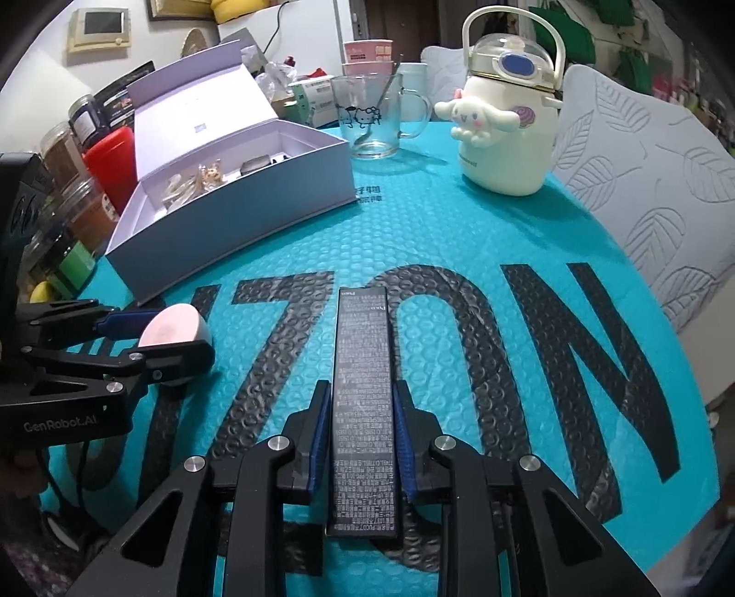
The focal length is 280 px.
Which one is more distant from the lens: the point at (465, 392) or the point at (384, 498)?
the point at (465, 392)
Give the 3D distance separating the point at (189, 363) and the long black carton located at (365, 404).
9.2 centimetres
Tell me the distance from the viewpoint to the point at (189, 363).
12.4 centimetres
